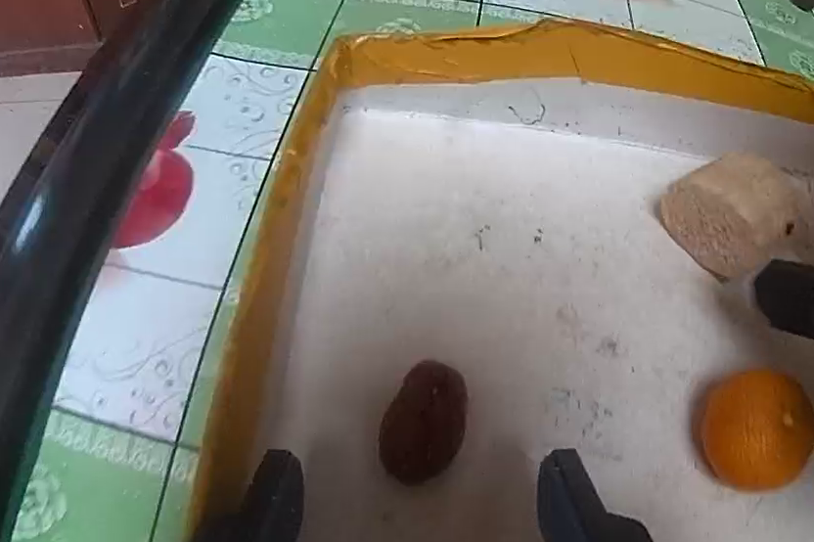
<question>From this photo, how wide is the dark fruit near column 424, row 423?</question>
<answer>1.9 centimetres</answer>
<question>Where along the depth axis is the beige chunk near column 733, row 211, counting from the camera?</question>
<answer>15.0 centimetres</answer>
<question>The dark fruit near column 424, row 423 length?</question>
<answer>2.9 centimetres</answer>
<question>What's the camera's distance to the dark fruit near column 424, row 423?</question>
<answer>13.5 centimetres</answer>
